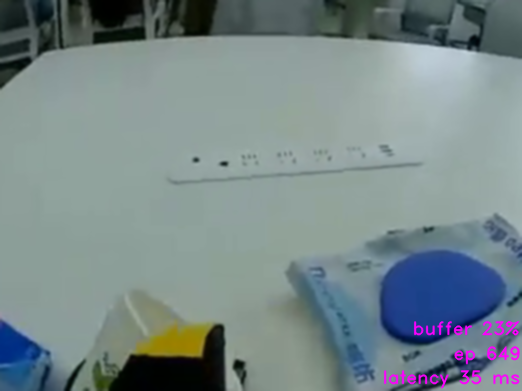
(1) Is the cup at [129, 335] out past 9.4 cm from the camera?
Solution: yes
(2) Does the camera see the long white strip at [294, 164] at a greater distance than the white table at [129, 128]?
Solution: no
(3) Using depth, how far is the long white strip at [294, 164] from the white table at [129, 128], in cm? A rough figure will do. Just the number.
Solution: 24
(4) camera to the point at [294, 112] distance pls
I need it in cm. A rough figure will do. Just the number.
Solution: 51
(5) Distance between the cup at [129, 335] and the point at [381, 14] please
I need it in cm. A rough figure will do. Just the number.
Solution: 311
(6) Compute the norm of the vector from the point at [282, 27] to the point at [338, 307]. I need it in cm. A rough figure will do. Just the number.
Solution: 144
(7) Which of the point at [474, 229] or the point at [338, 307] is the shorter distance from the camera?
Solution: point at [338, 307]
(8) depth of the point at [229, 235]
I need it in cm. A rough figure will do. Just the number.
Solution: 31
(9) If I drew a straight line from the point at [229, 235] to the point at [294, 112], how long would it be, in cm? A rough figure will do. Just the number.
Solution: 25
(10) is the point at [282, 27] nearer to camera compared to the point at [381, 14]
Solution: yes
